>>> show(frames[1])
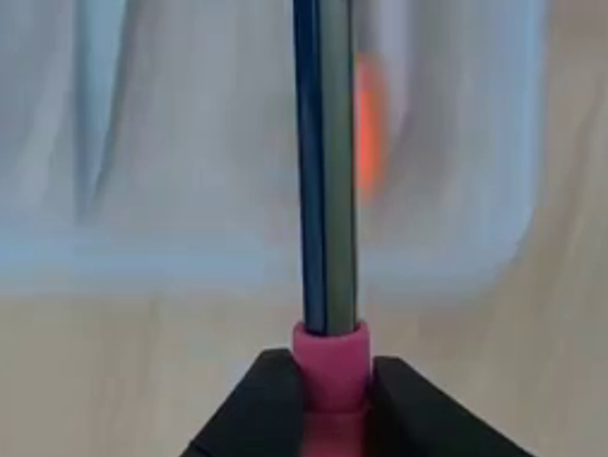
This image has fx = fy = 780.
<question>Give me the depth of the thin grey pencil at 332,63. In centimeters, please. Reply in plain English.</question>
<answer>The thin grey pencil at 332,63 sits about 9.1 cm away.</answer>
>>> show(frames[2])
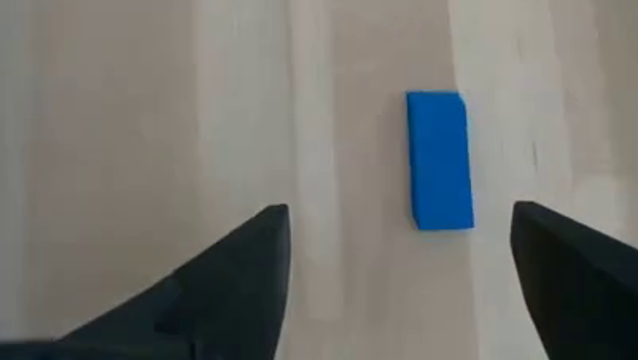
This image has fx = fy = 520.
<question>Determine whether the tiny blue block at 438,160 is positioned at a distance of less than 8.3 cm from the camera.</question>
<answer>No.</answer>
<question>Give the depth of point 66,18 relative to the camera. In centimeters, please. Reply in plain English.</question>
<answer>Its depth is about 14.6 cm.</answer>
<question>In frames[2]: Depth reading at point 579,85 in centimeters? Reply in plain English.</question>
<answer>17.8 cm, roughly.</answer>
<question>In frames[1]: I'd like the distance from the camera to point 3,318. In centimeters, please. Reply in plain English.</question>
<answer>18.9 cm.</answer>
